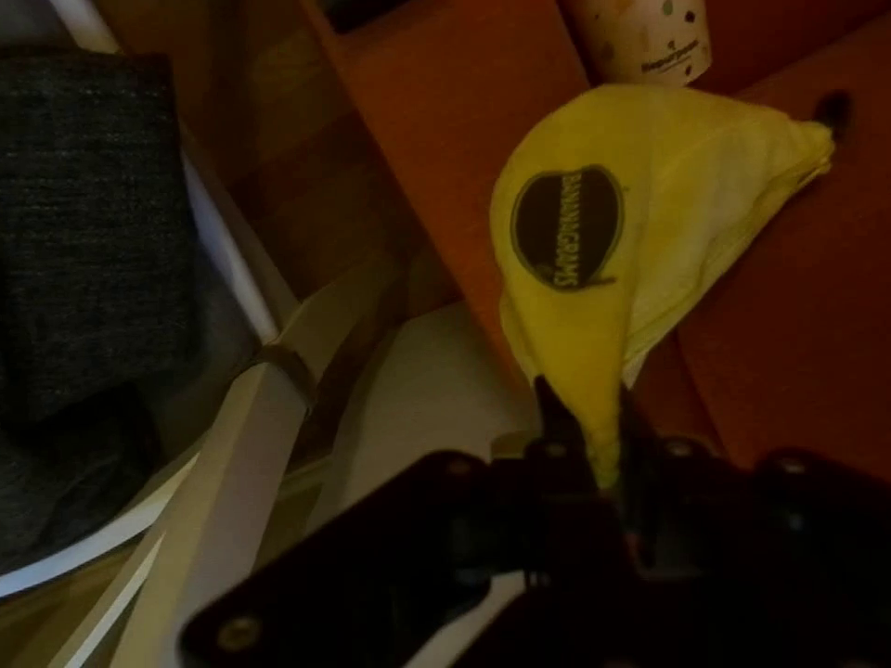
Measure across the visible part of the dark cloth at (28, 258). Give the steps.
Physical size ~ 33.8 cm
Edge pixels: (28, 54), (28, 561)
Size in pixels = 561 - 54 = 507 px
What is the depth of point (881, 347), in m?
0.223
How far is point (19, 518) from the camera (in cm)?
43.9
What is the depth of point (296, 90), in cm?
91.3
